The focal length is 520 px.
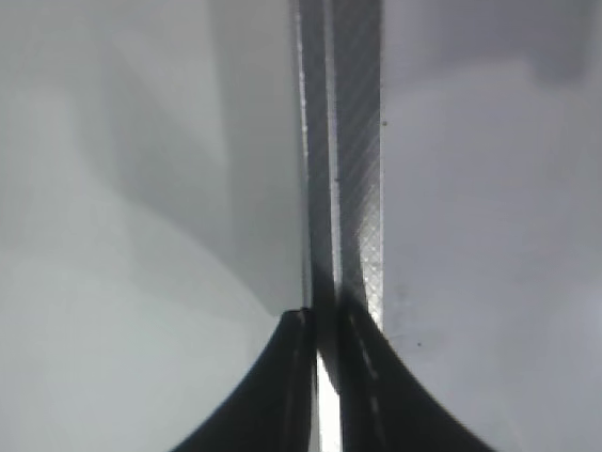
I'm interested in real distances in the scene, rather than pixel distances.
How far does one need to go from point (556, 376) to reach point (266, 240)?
0.270 feet

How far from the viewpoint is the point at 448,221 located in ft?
0.378

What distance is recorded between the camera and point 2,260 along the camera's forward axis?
0.118 meters

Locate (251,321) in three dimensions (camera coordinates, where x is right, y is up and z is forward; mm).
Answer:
(-12, -23, 129)

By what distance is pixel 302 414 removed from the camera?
0.089 metres

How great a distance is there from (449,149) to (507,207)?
0.020m

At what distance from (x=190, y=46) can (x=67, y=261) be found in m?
0.055

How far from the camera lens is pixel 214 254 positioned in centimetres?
12.2

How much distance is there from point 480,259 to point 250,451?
0.240 feet

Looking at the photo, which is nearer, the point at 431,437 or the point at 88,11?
the point at 431,437

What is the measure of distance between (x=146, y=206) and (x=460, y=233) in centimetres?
7.0

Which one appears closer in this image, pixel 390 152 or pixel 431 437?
pixel 431 437

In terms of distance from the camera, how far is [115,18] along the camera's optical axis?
0.332ft

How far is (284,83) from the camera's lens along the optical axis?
0.346 ft

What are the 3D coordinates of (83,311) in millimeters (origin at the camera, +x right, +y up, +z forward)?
(-50, -20, 125)

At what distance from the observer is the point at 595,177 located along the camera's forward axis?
11.4 centimetres

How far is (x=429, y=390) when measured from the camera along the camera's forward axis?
134 millimetres

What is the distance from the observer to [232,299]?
0.416 feet

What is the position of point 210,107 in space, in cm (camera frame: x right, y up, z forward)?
(-1.9, 2.5, 10.9)

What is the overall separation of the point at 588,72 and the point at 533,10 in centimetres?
1.8

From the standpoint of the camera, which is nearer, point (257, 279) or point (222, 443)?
point (222, 443)
